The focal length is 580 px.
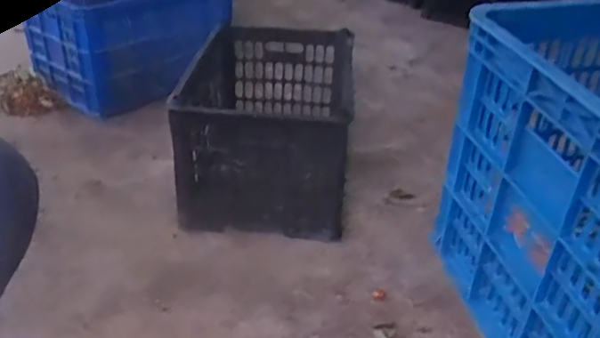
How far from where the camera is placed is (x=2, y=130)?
1.55 m

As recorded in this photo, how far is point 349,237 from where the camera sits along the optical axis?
1.24 m

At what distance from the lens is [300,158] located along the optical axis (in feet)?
3.75

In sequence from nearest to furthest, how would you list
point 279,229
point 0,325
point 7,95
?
1. point 0,325
2. point 279,229
3. point 7,95

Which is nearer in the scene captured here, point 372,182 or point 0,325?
point 0,325

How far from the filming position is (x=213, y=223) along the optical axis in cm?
120.5

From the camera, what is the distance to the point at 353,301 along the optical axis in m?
1.08

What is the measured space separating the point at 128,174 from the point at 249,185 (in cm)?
33.3

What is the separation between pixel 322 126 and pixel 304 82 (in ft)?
1.39

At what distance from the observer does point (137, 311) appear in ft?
3.32

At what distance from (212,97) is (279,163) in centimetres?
39.8

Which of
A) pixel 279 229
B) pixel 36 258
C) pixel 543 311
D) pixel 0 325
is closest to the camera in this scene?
pixel 543 311

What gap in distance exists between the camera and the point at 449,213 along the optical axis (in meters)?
0.69

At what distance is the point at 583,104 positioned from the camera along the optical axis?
436mm

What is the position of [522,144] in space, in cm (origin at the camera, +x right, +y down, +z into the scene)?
(20.6, -2.3, 53.7)

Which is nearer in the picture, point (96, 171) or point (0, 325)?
point (0, 325)

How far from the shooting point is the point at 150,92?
1634 millimetres

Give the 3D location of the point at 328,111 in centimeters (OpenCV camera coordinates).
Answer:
(7.6, -15.0, 151.6)

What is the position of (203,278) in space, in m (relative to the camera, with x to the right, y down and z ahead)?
(-0.183, 0.208, 1.097)

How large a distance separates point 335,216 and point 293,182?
0.368 feet

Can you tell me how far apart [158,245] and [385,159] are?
609 mm

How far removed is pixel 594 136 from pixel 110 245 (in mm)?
997

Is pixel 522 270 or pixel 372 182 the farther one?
pixel 372 182
